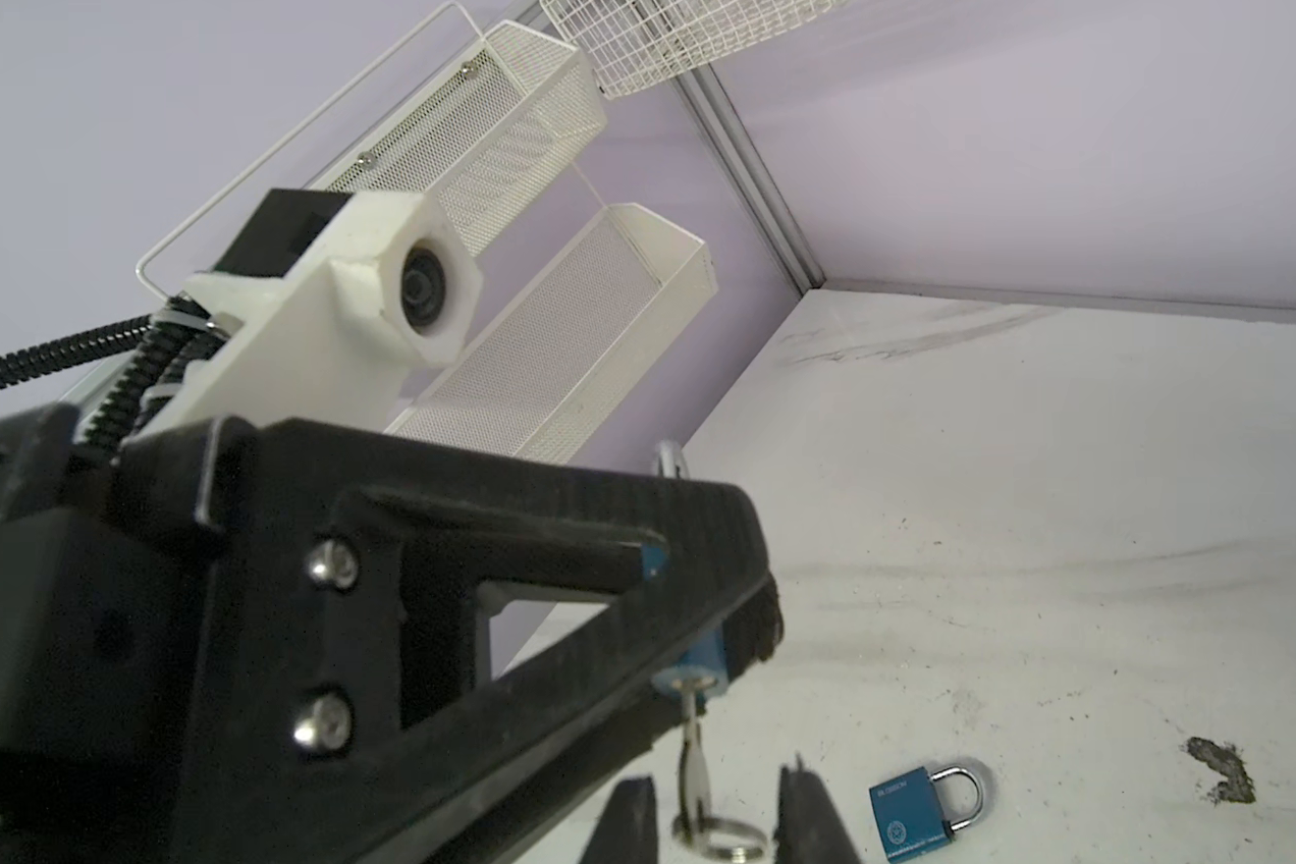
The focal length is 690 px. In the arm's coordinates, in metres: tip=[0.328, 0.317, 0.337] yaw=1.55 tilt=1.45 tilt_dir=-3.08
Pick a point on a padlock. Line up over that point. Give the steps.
Padlock: pixel (914, 828)
Spot straight below the gripper: below the image
Offset right in the image ~ -0.056 m
Offset up in the image ~ 0.132 m
Image right, in the arm's axes = (cos(yaw), sin(yaw)) = (cos(1.55), sin(1.55)) = (0.021, 1.000)
Image up, in the arm's axes = (-sin(yaw), cos(yaw)) = (-1.000, 0.021)
Move = offset right * image right + offset up * image up = -0.056 * (0.021, 1.000) + 0.132 * (-1.000, 0.021) = (-0.133, -0.053) m
Goal = tip + move = (0.328, 0.317) + (-0.133, -0.053) = (0.195, 0.264) m
Length of the move = sqrt((-0.133)**2 + (-0.053)**2) = 0.143 m
Lined up before the move (within 0.02 m)? 0.143 >= 0.02, so no
